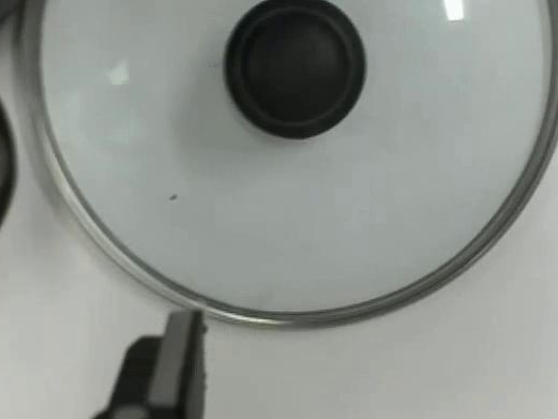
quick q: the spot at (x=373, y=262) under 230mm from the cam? No.
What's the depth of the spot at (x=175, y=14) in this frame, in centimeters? The depth is 36.4cm.
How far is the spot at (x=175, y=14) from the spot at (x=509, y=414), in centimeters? My estimate is 25.3cm.
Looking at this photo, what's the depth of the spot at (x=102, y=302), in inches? Roughly 15.3in from the viewpoint.
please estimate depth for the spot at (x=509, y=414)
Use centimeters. The spot at (x=509, y=414) sits about 39.2cm away.
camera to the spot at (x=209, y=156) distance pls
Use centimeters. About 37.5cm from the camera.
